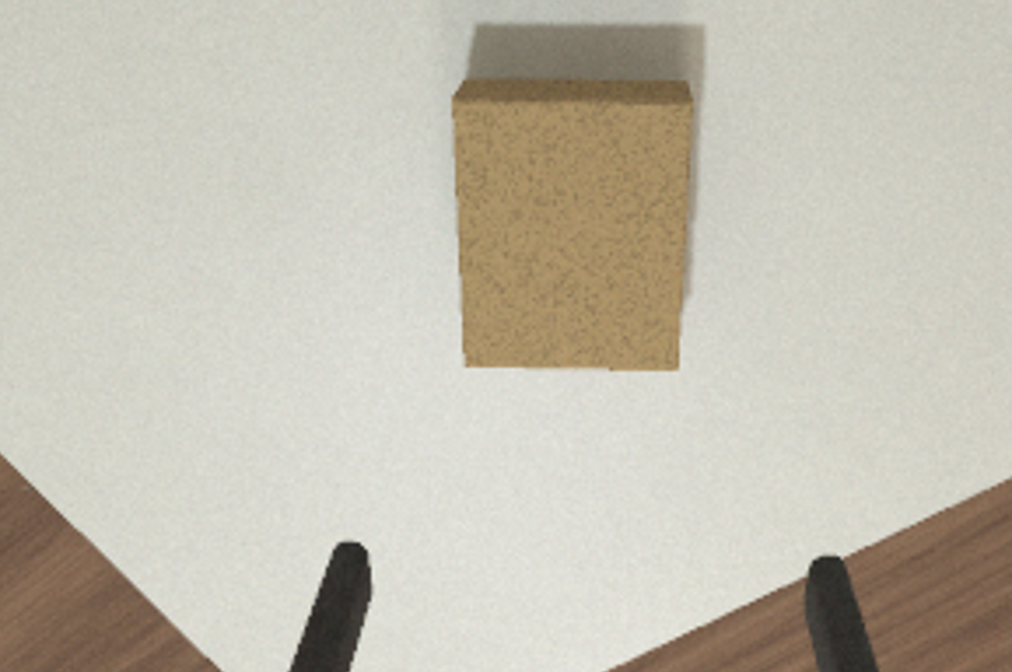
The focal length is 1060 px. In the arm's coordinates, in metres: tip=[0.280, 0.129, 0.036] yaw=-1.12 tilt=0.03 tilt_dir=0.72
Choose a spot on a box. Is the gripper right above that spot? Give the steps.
Box: pixel (572, 222)
Going straight down, the gripper lands at: (599, 256)
Gap right in the picture ≈ -0.008 m
Gap up in the picture ≈ 0.009 m
Picture right, in the arm's axes = (cos(yaw), sin(yaw)) = (cos(-1.12), sin(-1.12)) = (0.436, -0.900)
Picture up, in the arm's axes = (-sin(yaw), cos(yaw)) = (0.900, 0.436)
Move = gap right × picture right + gap up × picture up = -0.008 × (0.436, -0.900) + 0.009 × (0.900, 0.436) = (0.005, 0.011) m
Goal = tip + move = (0.280, 0.129) + (0.005, 0.011) = (0.285, 0.140) m
Distance to move = √(0.005² + 0.011²) = 0.012 m
Lined up (within 0.02 m)? 0.012 < 0.02, so yes
